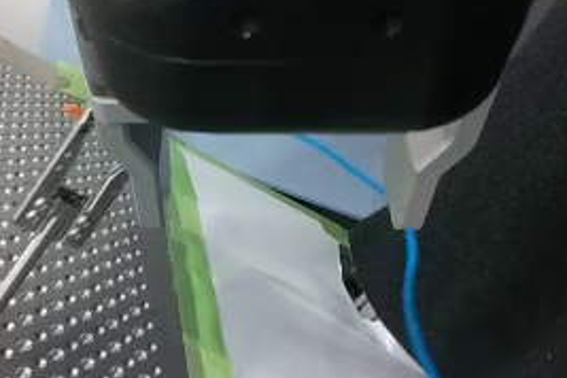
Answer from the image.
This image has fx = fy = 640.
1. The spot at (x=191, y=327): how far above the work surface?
0.0 in
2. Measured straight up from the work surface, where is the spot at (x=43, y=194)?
4.8 in
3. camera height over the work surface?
10.1 in
